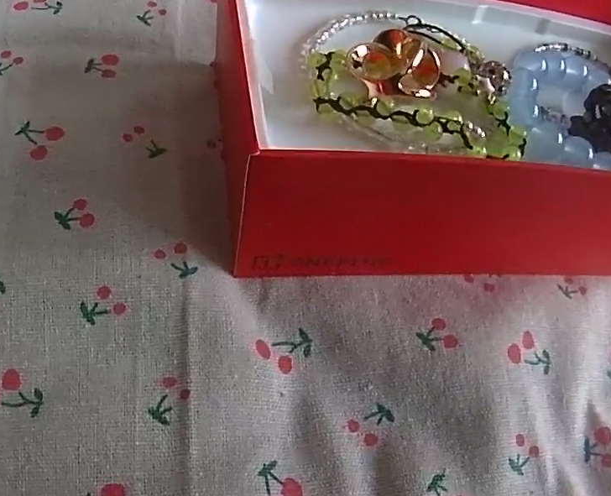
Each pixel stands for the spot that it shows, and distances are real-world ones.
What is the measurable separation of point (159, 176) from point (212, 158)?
0.062ft

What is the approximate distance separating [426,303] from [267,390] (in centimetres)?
5.8

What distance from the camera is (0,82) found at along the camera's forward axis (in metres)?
0.192

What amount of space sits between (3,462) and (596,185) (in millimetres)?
178

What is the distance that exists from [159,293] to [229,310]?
20mm

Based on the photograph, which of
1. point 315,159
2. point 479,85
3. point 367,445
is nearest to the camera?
point 315,159

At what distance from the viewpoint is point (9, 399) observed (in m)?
0.146

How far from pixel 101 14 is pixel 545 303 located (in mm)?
192

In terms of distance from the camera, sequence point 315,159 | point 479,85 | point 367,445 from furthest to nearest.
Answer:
point 479,85, point 367,445, point 315,159

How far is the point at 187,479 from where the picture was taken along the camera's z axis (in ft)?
0.481

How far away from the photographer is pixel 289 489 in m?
0.152

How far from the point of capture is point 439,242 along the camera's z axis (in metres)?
0.179

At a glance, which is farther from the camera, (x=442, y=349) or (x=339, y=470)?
(x=442, y=349)

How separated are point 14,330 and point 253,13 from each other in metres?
0.121

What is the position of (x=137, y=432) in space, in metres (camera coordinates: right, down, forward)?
(-0.043, 0.048, 0.150)

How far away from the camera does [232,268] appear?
177 millimetres

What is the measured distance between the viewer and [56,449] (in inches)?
5.62

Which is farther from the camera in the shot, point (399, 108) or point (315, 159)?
point (399, 108)

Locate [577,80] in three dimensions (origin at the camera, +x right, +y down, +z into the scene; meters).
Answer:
(0.099, -0.062, 0.201)

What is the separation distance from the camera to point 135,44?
0.214 meters

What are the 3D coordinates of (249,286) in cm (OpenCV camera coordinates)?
(-1.6, 1.1, 17.9)

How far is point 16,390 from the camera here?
148mm

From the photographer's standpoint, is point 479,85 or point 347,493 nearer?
point 347,493
